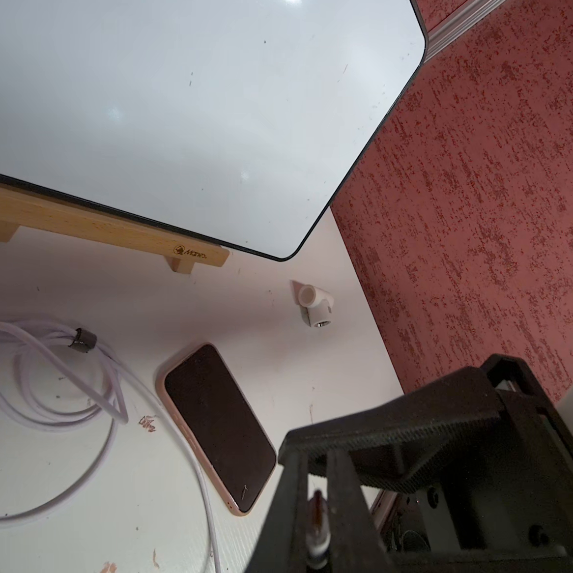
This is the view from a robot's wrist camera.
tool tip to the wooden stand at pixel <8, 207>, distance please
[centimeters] 24.5 cm
